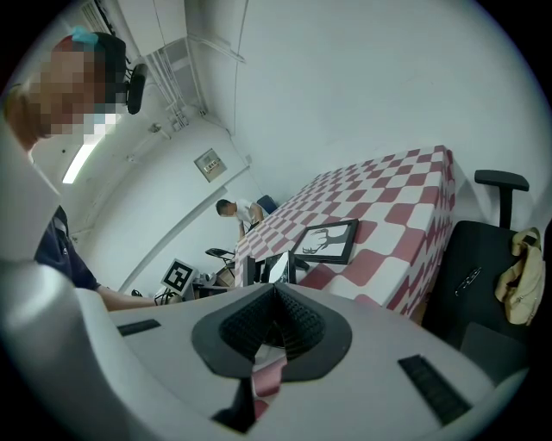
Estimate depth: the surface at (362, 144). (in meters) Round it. 0.6 m.
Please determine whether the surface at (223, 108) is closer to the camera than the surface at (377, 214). No.
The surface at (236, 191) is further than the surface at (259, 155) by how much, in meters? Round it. 0.7 m.
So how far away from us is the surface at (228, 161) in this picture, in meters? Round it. 2.4 m.
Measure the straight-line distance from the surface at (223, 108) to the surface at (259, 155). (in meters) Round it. 1.0 m.
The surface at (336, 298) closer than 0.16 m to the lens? Yes.
